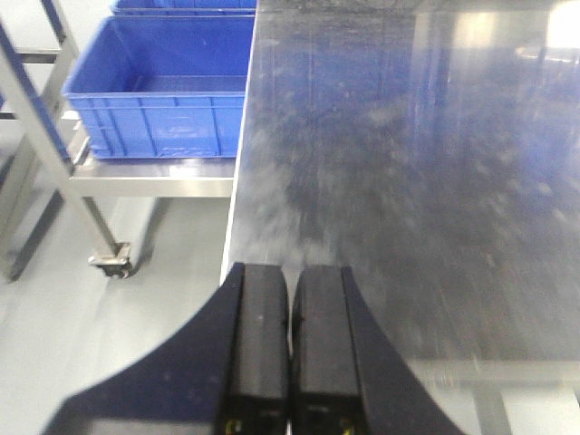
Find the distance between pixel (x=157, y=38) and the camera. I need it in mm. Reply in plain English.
The distance between the lens and pixel (x=157, y=38) is 1148 mm.
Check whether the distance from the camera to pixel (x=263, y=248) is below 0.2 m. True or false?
False.
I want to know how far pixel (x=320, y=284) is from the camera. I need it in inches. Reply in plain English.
The distance from the camera to pixel (x=320, y=284) is 4.2 in.
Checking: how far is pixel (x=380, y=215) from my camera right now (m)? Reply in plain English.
Along the camera's viewing axis, pixel (x=380, y=215) is 0.318 m out.
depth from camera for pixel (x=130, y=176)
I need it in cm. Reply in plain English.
In camera coordinates, pixel (x=130, y=176) has a depth of 91.1 cm.
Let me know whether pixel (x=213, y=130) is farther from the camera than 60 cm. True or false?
True.
